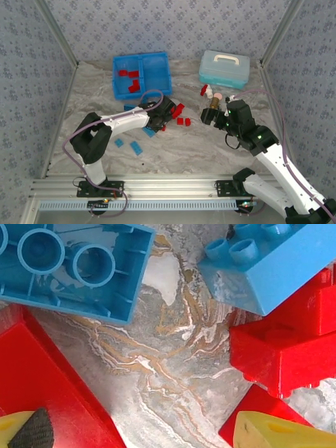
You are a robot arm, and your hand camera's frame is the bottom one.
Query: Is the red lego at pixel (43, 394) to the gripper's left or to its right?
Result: left
